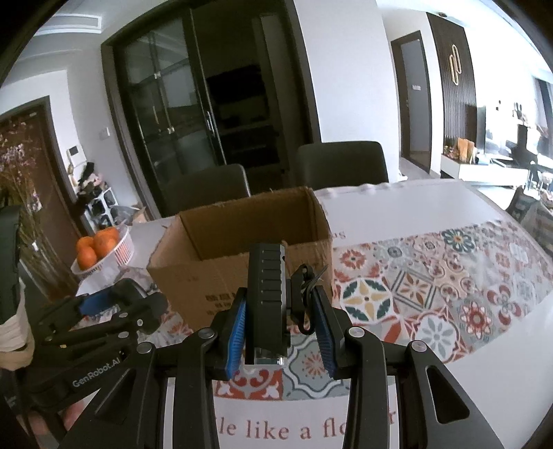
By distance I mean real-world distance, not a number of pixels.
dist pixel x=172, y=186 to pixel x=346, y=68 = 1266 mm
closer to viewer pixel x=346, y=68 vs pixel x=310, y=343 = pixel x=310, y=343
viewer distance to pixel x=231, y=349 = 73 mm
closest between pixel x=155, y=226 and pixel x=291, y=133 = pixel x=155, y=226
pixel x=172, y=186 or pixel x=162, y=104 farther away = pixel x=162, y=104
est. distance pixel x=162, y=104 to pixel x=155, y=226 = 1224 mm
